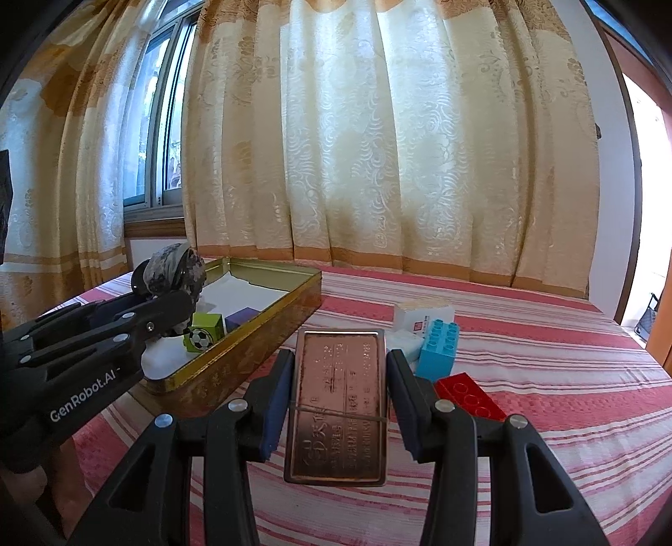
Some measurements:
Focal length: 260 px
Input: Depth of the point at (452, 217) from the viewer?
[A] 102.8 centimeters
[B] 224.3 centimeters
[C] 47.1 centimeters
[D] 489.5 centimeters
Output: [C]
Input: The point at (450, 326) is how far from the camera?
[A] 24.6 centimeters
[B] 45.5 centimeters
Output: [A]
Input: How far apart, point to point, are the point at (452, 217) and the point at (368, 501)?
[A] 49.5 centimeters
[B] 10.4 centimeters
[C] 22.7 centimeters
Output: [A]
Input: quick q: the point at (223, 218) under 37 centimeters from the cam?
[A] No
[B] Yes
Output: [A]
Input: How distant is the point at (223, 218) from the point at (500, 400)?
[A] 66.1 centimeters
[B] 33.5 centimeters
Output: [A]
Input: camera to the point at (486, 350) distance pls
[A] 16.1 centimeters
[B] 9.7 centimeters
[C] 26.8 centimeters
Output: [C]
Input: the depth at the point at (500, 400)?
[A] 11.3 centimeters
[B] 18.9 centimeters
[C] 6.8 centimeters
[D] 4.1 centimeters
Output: [B]
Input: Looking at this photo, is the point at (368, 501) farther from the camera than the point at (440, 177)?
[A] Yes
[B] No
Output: [B]
